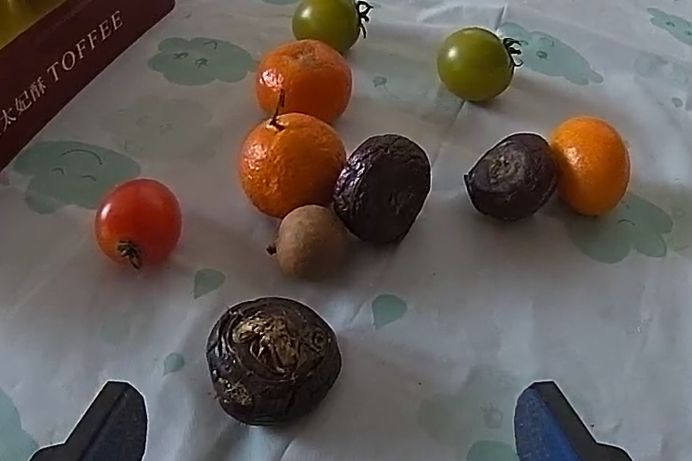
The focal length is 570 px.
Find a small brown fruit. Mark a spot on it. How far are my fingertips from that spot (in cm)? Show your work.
Where the fingertips would meet: at (335, 395), depth ≈ 12.9 cm
Small brown fruit: at (310, 240), depth ≈ 18.7 cm
Forward = object depth - fingertip depth = 18.7 - 12.9 = 5.8 cm
Right of the fingertips ≈ -0.8 cm
Down from the fingertips ≈ -3.6 cm
Distance = sqrt(forward^2 + right^2 + down^2) = sqrt(5.8^2 + (-0.8)^2 + (-3.6)^2) = 6.9 cm
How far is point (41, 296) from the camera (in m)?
0.197
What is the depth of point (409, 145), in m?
0.196
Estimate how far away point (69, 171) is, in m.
0.238
